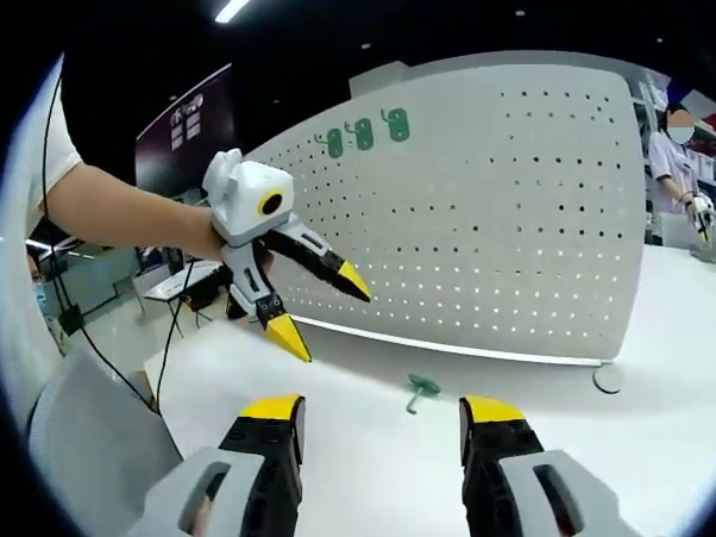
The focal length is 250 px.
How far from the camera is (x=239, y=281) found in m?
0.211

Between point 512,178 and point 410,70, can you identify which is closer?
point 512,178

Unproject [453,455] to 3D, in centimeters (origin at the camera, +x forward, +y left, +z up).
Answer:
(17.7, -8.8, -17.7)

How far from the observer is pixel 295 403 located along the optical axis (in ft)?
0.303

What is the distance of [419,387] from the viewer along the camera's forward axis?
28.1 cm

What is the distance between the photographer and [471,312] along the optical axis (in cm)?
30.1

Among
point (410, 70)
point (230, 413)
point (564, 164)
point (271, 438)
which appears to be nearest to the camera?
point (271, 438)

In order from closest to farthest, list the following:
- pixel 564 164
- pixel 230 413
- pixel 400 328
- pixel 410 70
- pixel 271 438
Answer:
pixel 271 438, pixel 564 164, pixel 230 413, pixel 400 328, pixel 410 70

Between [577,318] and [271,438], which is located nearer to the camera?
[271,438]

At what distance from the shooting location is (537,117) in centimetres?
17.9

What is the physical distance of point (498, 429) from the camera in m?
0.065

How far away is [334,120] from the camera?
320mm

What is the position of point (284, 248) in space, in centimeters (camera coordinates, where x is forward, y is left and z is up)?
(26.6, 8.0, 2.2)

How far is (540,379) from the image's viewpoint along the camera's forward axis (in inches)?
9.07

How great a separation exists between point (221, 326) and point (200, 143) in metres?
0.563

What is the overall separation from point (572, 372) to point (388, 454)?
0.255 metres

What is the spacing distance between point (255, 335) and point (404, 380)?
34.6cm

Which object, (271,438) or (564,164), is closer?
(271,438)

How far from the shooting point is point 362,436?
0.742ft

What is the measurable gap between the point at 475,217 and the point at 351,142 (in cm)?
19.2

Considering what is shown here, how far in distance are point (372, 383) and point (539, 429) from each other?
8.52 inches

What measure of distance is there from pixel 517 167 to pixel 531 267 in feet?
0.375

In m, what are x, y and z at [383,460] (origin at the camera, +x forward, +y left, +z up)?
(0.191, -0.021, -0.185)
